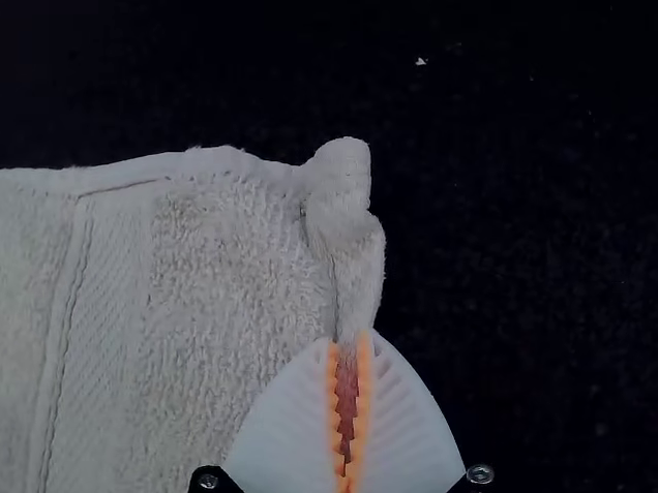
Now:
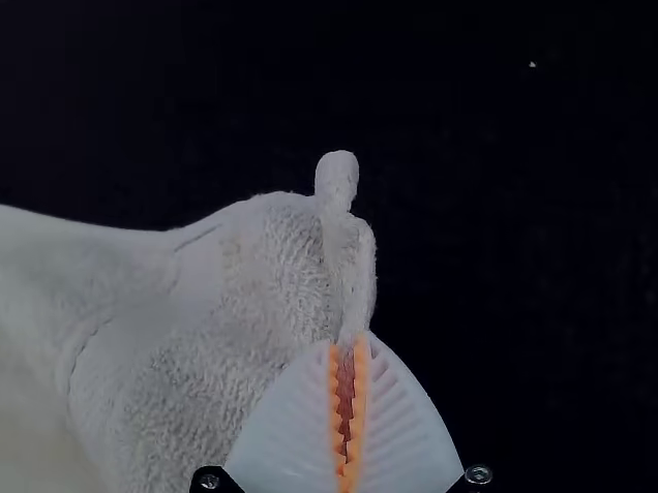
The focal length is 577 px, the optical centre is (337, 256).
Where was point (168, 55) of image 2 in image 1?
out of view
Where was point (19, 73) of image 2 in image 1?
out of view
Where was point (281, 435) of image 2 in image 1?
moved
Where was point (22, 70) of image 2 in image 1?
out of view
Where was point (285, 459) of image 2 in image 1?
moved
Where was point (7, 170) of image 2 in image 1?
out of view
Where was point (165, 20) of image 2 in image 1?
out of view
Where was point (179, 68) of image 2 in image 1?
out of view
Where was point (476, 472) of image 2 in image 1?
on the gripper
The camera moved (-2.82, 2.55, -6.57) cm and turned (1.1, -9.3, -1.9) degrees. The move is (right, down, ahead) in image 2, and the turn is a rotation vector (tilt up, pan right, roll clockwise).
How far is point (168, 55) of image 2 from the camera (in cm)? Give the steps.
In image 1: out of view, so can't triangulate
Estimated depth: about 26.6 cm
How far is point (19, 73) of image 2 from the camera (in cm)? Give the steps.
In image 1: out of view, so can't triangulate
Estimated depth: about 31.9 cm
